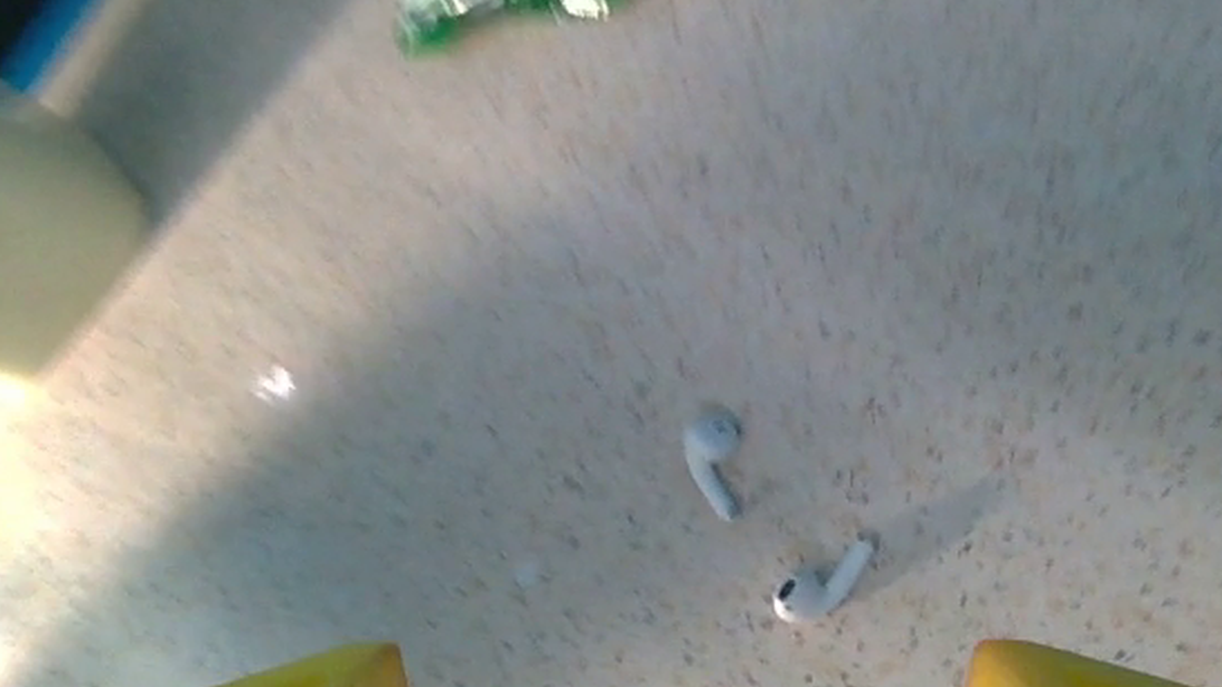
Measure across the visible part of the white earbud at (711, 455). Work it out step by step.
Real span: about 2.9 cm
Edge pixels: (711, 410), (711, 504)
Span in pixels = 504 - 410 = 94 px
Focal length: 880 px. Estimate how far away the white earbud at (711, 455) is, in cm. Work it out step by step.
Distance from the camera = focal length * real span / span in pixels = 880 * 2.9 / 94 = 27.1 cm
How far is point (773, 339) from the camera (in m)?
0.280
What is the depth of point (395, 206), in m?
0.365
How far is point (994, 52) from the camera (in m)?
0.284
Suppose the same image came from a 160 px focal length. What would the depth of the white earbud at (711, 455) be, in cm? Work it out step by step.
Distance from the camera = focal length * real span / span in pixels = 160 * 2.9 / 94 = 4.9 cm
